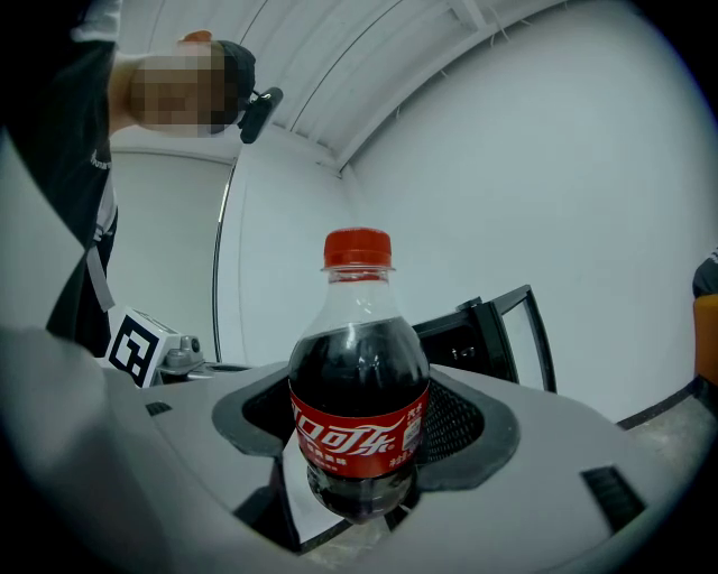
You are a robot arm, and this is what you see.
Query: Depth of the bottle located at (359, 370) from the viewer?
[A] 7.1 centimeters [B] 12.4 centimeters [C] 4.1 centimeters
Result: [A] 7.1 centimeters
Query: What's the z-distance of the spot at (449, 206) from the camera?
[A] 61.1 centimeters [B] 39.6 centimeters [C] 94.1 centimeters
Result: [C] 94.1 centimeters
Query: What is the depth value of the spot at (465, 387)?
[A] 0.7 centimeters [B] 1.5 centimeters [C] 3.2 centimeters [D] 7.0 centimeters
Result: [D] 7.0 centimeters
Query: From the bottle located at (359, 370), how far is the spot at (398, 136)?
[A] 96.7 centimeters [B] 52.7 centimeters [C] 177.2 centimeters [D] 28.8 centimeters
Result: [C] 177.2 centimeters
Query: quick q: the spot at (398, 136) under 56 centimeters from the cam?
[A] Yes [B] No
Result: [B] No
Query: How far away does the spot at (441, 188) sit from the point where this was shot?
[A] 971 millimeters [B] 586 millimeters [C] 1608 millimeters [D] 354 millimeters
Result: [A] 971 millimeters
